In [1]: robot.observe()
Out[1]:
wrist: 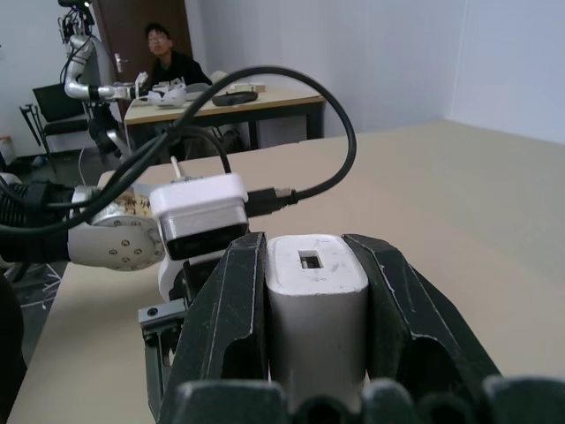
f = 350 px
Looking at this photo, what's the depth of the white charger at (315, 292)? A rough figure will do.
The white charger at (315, 292) appears at a camera distance of 7 centimetres.
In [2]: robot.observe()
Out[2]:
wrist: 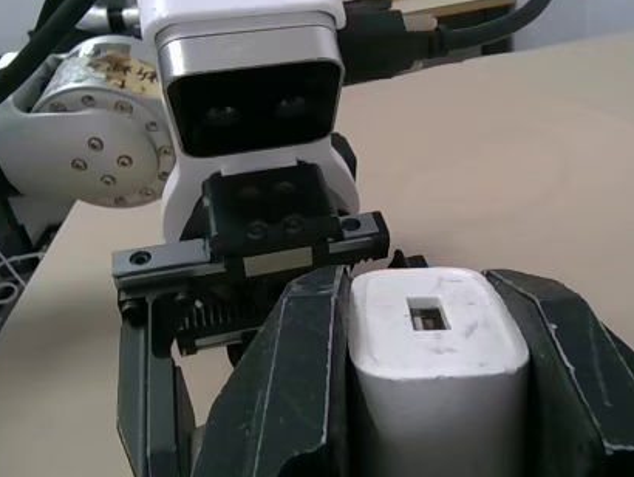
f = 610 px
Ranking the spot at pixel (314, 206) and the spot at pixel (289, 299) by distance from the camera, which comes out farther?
Of the spot at pixel (314, 206) and the spot at pixel (289, 299), the one farther from the camera is the spot at pixel (314, 206).
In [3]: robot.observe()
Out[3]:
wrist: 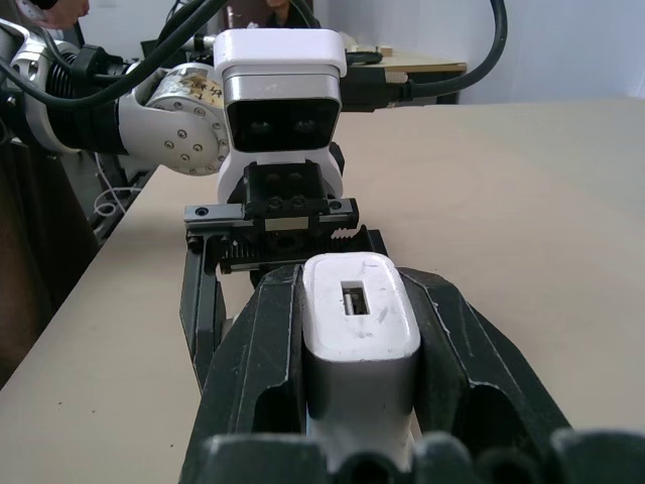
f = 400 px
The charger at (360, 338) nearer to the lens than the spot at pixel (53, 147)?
Yes
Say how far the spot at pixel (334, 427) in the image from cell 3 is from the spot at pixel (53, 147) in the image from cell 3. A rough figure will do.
Measured point to point, the spot at pixel (334, 427) in the image from cell 3 and the spot at pixel (53, 147) in the image from cell 3 are 27 centimetres apart.
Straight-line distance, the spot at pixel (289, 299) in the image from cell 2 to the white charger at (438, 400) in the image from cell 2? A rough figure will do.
Between the spot at pixel (289, 299) in the image from cell 2 and the white charger at (438, 400) in the image from cell 2, the distance is 2 centimetres.
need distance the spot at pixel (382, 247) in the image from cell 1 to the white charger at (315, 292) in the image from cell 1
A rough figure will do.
The distance from the spot at pixel (382, 247) in the image from cell 1 to the white charger at (315, 292) in the image from cell 1 is 2 centimetres.
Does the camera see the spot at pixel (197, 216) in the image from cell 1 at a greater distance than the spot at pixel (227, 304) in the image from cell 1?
Yes
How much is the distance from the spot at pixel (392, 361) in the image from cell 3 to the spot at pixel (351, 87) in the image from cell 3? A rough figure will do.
The real-world distance between the spot at pixel (392, 361) in the image from cell 3 and the spot at pixel (351, 87) in the image from cell 3 is approximately 13 centimetres.
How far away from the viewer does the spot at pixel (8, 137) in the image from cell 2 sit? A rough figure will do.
The distance between the camera and the spot at pixel (8, 137) in the image from cell 2 comes out to 24 centimetres.
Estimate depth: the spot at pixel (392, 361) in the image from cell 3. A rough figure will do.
The distance from the camera to the spot at pixel (392, 361) in the image from cell 3 is 7 centimetres.
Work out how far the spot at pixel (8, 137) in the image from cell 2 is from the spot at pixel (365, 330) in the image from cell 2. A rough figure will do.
The distance of the spot at pixel (8, 137) in the image from cell 2 from the spot at pixel (365, 330) in the image from cell 2 is about 21 centimetres.
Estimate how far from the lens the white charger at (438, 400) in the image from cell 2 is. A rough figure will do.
Measured from the camera, the white charger at (438, 400) in the image from cell 2 is 7 centimetres away.
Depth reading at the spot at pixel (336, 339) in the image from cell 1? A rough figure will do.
The camera sees the spot at pixel (336, 339) in the image from cell 1 at a depth of 7 centimetres.
